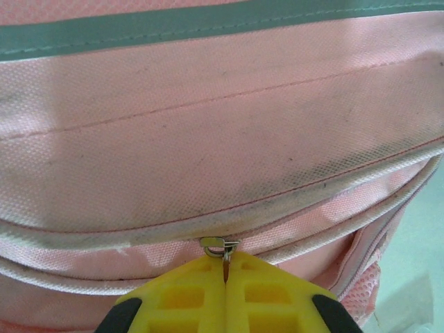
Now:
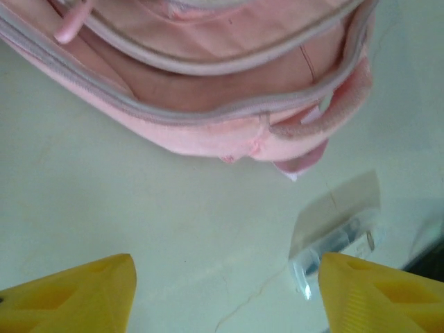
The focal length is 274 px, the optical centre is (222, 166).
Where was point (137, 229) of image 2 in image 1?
out of view
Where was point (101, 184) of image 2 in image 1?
out of view
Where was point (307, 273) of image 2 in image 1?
out of view
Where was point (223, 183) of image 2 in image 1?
hidden
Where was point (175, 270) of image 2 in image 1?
out of view
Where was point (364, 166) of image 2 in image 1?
[414, 270]
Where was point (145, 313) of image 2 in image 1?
out of view
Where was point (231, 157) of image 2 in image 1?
hidden
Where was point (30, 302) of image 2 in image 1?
on the gripper
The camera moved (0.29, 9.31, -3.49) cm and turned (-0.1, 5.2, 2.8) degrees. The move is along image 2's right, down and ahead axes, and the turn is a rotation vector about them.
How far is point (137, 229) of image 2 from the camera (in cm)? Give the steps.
Same point in image 1: out of view, so can't triangulate
Depth by eye ≈ 19.2 cm
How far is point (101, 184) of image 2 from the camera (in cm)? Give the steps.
Same point in image 1: out of view, so can't triangulate
Depth by eye ≈ 18.4 cm
